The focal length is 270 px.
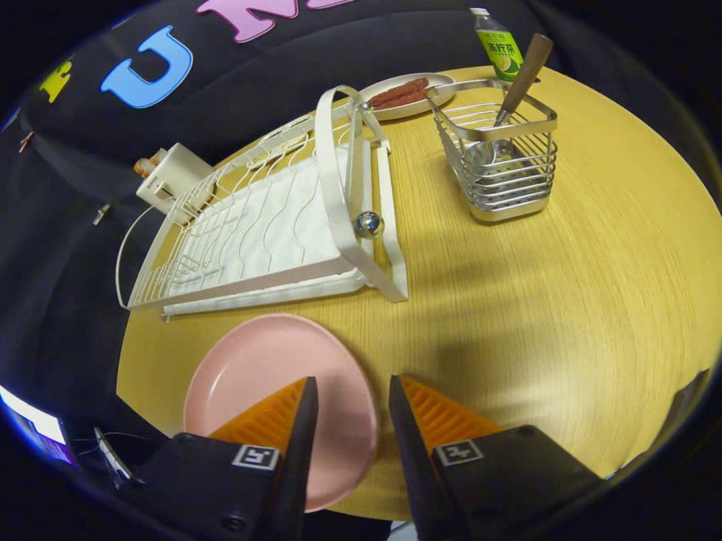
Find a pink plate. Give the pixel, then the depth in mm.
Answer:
(265,370), 213 mm

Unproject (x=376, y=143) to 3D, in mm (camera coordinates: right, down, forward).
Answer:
(23, -198, 323)

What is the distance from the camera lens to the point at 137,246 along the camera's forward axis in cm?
79.8

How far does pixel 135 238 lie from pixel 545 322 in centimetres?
124.0

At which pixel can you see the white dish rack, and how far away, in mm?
(265, 222), 340 mm

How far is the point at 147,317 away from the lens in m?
0.41

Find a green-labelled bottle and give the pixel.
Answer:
[498, 45]

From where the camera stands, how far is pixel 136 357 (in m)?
0.37

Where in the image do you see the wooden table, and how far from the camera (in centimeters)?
[557, 296], 14.6 centimeters

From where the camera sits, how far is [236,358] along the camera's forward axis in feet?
0.77

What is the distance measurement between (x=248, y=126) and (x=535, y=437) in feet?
2.77

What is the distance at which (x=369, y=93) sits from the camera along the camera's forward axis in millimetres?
415

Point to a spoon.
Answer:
[516,85]

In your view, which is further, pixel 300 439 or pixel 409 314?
pixel 409 314

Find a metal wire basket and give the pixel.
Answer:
(505,170)

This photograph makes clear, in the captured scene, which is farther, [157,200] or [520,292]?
[157,200]

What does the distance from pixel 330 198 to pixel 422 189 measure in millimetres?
152

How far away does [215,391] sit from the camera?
0.22 metres

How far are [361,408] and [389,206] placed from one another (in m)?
0.20

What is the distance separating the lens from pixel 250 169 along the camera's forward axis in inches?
18.21

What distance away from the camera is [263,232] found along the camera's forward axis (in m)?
0.33

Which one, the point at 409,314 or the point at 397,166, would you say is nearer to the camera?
the point at 409,314

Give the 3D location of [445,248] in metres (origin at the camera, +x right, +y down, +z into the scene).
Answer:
(0.069, -0.021, 0.207)
